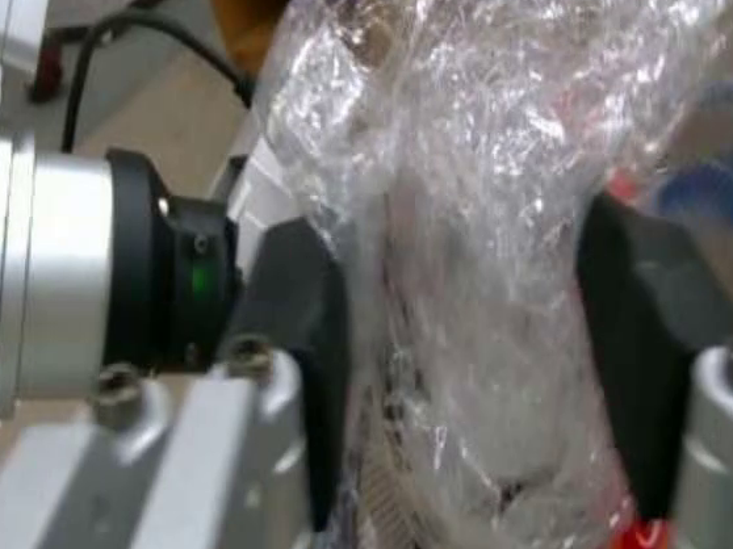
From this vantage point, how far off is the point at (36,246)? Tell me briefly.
The range from the camera to the point at (36,246) is 0.204 meters.
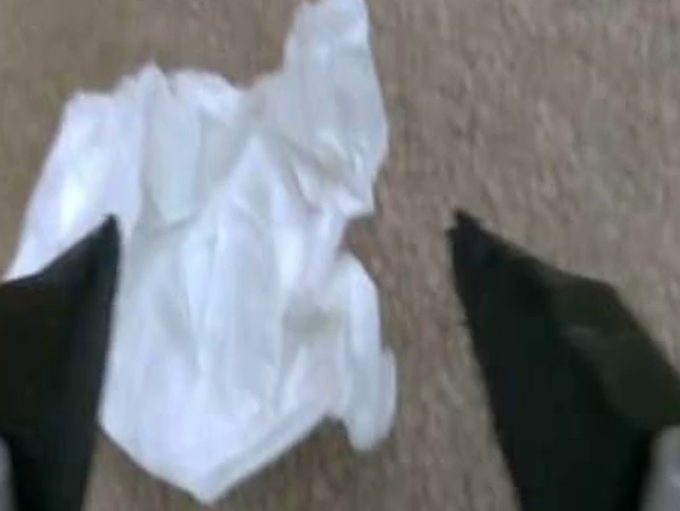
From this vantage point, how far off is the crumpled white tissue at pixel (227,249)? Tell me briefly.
The range from the camera to the crumpled white tissue at pixel (227,249) is 0.151 meters.
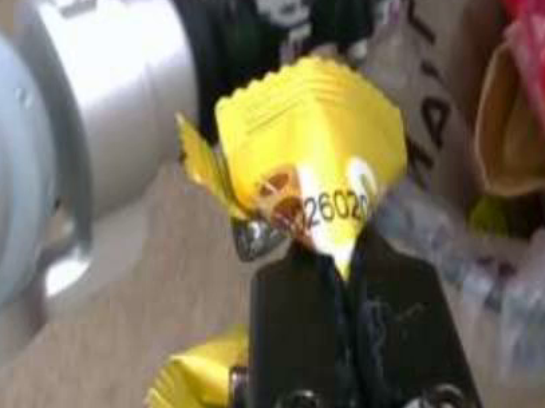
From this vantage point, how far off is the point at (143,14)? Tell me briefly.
The range from the camera to the point at (143,14) is 0.282 meters.
